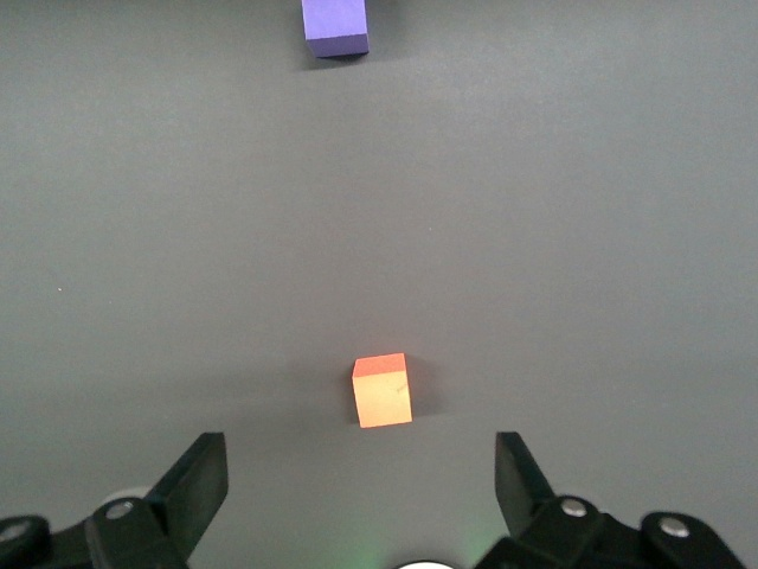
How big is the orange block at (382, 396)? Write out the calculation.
Real span: about 8.0 cm
Edges: (377, 357), (386, 424)
Span in the image = sqrt((386 - 377)^2 + (424 - 357)^2) = 68 px
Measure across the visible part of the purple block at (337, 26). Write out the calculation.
Real span: about 6.3 cm
Edges: (304, 29), (366, 24)
Span in the image = sqrt((366 - 304)^2 + (29 - 24)^2) = 62 px
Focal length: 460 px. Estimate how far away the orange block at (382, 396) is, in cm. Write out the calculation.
Distance = focal length * real span / span in the image = 460 * 8.0 / 68 = 54.1 cm
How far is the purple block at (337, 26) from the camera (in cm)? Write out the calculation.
Distance = focal length * real span / span in the image = 460 * 6.3 / 62 = 46.7 cm
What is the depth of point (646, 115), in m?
0.52
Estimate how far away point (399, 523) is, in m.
0.62
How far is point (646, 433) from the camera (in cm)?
58.6
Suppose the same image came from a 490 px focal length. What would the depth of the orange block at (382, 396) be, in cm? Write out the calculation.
Distance = focal length * real span / span in the image = 490 * 8.0 / 68 = 57.6 cm
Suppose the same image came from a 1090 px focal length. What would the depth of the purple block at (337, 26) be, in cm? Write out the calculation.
Distance = focal length * real span / span in the image = 1090 * 6.3 / 62 = 110.8 cm
